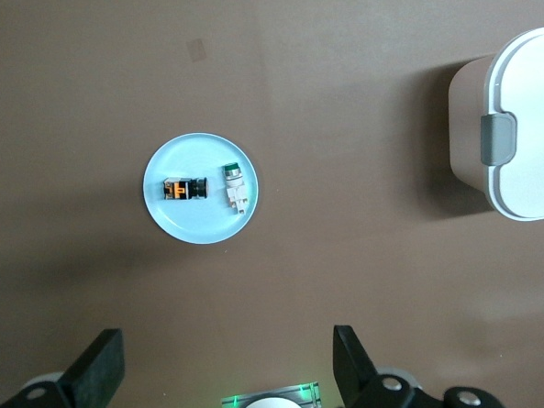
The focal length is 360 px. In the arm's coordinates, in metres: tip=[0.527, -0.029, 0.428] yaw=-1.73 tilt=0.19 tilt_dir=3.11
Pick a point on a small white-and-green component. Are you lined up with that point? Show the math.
Small white-and-green component: pixel (237, 184)
Spot straight below the gripper: (240, 168)
Offset right in the image ≈ -0.005 m
Offset up in the image ≈ -0.024 m
Image right, in the arm's axes = (cos(yaw), sin(yaw)) = (cos(-1.73), sin(-1.73)) = (-0.159, -0.987)
Image up, in the arm's axes = (-sin(yaw), cos(yaw)) = (0.987, -0.159)
Move = offset right × image right + offset up × image up = -0.005 × (-0.159, -0.987) + (-0.024) × (0.987, -0.159) = (-0.023, 0.009) m
New position = tip + move = (0.527, -0.029) + (-0.023, 0.009) = (0.504, -0.020) m
Length of the move = √((-0.023)² + 0.009²) = 0.025 m
Lined up (within 0.02 m)? 0.025 ≥ 0.02, so no
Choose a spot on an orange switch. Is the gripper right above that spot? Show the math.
Orange switch: pixel (184, 188)
Spot straight below the gripper: (240, 168)
Offset right in the image ≈ -0.088 m
Offset up in the image ≈ -0.027 m
Image right, in the arm's axes = (cos(yaw), sin(yaw)) = (cos(-1.73), sin(-1.73)) = (-0.159, -0.987)
Image up, in the arm's axes = (-sin(yaw), cos(yaw)) = (0.987, -0.159)
Move = offset right × image right + offset up × image up = -0.088 × (-0.159, -0.987) + (-0.027) × (0.987, -0.159) = (-0.013, 0.091) m
New position = tip + move = (0.527, -0.029) + (-0.013, 0.091) = (0.514, 0.062) m
Length of the move = √((-0.013)² + 0.091²) = 0.092 m
Lined up (within 0.02 m)? 0.092 ≥ 0.02, so no
